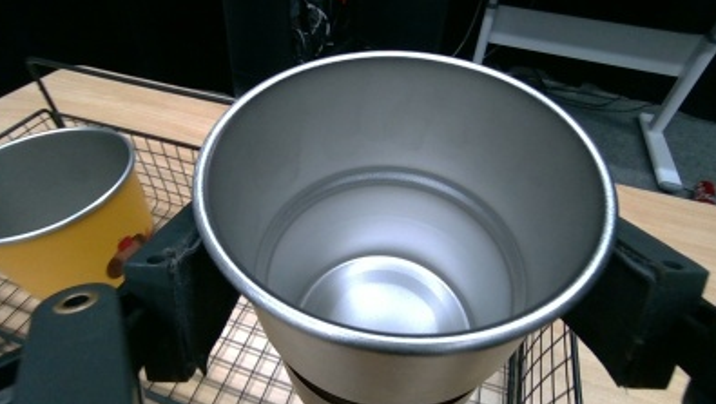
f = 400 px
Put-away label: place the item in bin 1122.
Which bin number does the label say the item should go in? Bin 1122
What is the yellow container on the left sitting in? A black wire basket
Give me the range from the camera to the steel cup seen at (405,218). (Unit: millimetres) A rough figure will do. 120 mm.
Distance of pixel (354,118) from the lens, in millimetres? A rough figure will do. 98 mm.
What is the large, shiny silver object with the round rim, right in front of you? A metal cup
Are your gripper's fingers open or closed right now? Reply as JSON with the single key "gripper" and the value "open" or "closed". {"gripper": "open"}
